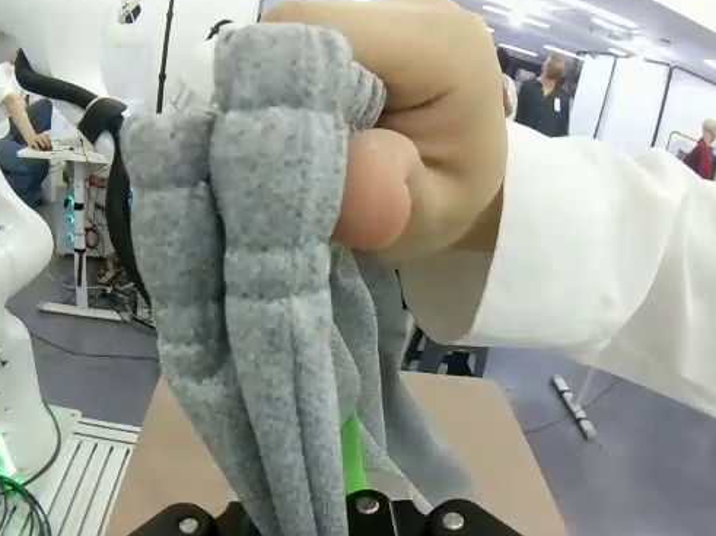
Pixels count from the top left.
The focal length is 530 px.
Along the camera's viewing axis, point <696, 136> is 4.39 metres out.
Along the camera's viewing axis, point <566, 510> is 1.78 metres out.
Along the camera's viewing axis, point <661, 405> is 2.57 metres out.
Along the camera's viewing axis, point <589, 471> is 2.01 metres out.
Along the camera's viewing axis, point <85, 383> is 1.92 metres out.
